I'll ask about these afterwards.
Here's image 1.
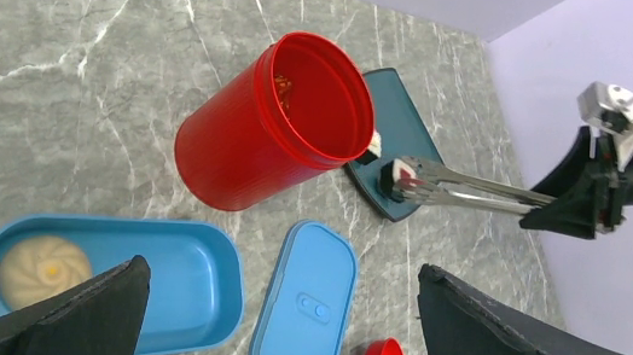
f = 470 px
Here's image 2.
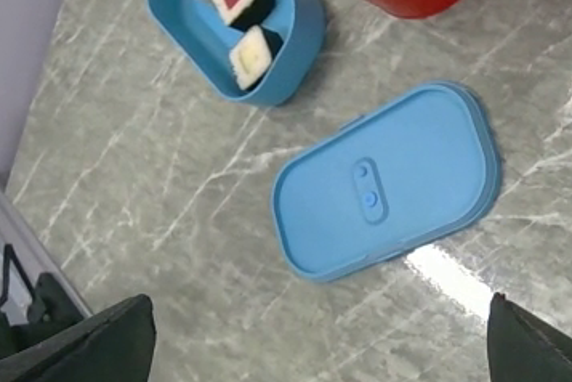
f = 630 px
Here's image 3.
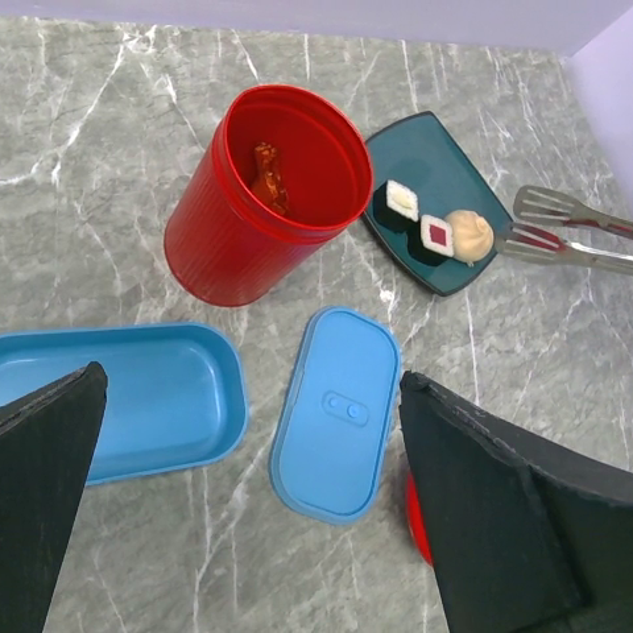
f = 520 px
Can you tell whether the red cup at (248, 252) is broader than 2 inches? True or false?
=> True
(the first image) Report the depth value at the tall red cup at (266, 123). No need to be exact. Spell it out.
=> Thirteen inches
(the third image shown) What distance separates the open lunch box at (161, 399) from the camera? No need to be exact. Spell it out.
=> Fifteen inches
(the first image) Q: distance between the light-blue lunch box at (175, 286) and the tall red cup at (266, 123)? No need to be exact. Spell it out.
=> Six inches
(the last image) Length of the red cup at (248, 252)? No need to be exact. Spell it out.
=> Seven inches
